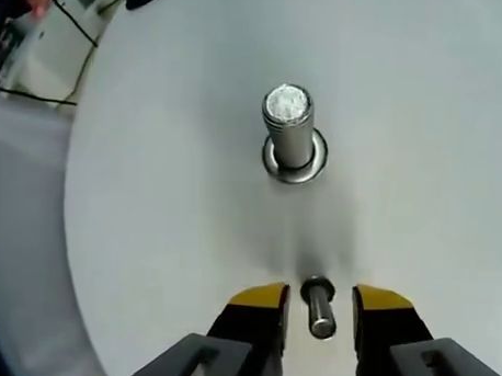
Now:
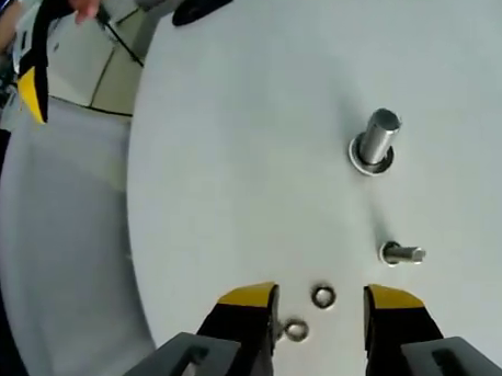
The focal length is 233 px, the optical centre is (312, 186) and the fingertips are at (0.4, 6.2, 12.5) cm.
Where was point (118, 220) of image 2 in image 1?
[60, 223]
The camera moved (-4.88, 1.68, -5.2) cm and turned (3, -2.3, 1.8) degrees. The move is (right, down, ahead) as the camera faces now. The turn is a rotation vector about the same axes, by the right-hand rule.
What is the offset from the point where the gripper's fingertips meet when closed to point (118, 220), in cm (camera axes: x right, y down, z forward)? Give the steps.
Same point in image 1: (60, 223)
Lens distortion: too large to triangulate
Estimated depth ≈ 19.3 cm
Right of the camera ≈ -21.8 cm
Down from the camera ≈ 3.9 cm
Offset = (right, down, depth) - fingertips = (-21.8, 3.9, 19.3) - (0.4, 6.2, 12.5) = (-22.2, -2.3, 6.8) cm
If I closed now, would that point be between the fingertips? no
